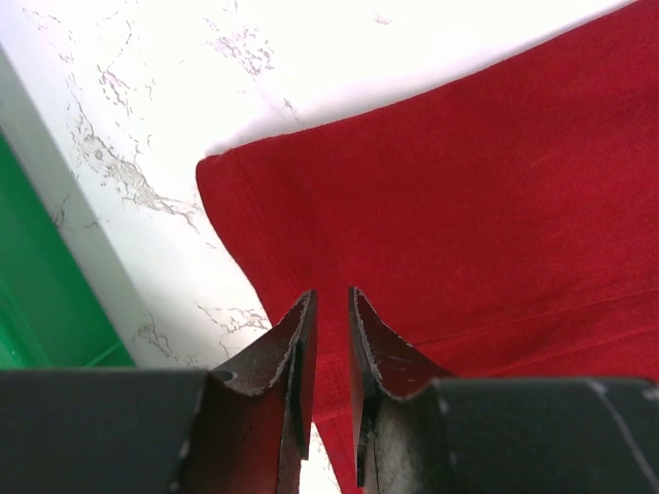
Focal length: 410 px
Query: In this wrist camera shot, should the green plastic crate located at (x=56, y=324) be moved to the right or to the left to line up with the gripper? Answer in JSON.
Result: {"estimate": "right"}
Query: Looking at the picture, would you say the green plastic crate located at (x=56, y=324) is left or right of the crimson cloth located at (x=486, y=205)? Answer in JSON.
Result: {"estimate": "left"}
Query: Toward the crimson cloth located at (x=486, y=205), does the green plastic crate located at (x=56, y=324) need to move up or down in the image? Answer in JSON.
Result: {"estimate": "up"}
